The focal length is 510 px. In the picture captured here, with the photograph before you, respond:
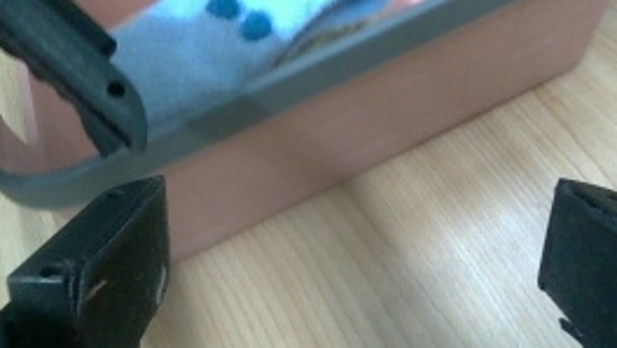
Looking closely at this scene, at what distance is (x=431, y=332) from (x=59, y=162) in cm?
16.7

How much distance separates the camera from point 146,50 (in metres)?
0.200

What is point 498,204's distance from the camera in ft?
0.703

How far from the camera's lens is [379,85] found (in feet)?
0.598

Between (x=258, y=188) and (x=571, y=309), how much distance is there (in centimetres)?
13.4

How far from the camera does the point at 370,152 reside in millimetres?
220

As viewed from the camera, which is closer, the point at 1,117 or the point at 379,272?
the point at 1,117

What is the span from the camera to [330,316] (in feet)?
0.664

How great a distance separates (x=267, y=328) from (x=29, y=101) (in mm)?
143

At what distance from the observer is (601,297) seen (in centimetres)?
7.9

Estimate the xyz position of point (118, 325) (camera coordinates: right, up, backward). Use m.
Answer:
(-0.027, -0.021, -0.070)

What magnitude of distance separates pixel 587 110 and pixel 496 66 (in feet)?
0.187

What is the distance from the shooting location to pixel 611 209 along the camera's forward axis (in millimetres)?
79

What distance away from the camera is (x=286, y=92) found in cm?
15.9

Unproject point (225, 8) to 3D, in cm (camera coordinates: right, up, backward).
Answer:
(-3.3, 6.6, -20.3)

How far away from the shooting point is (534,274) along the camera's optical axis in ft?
0.645

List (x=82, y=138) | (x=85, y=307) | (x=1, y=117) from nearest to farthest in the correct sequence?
(x=85, y=307), (x=1, y=117), (x=82, y=138)

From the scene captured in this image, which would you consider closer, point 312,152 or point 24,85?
point 312,152

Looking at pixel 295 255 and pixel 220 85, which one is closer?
pixel 220 85

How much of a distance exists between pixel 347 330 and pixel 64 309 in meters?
0.152

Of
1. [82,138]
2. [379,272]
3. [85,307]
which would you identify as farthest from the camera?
[82,138]

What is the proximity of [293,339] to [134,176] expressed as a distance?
3.60 inches

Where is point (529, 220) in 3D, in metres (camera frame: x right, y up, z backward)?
(0.091, -0.019, -0.208)
